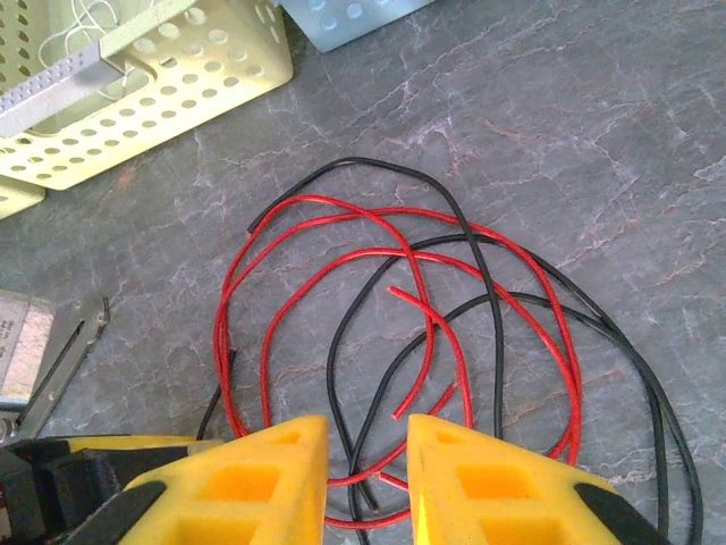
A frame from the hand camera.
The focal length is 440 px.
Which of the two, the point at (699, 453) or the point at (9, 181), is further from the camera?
point at (9, 181)

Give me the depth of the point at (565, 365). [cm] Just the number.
18.2

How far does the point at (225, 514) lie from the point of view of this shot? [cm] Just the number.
5.8

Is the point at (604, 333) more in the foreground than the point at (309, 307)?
yes

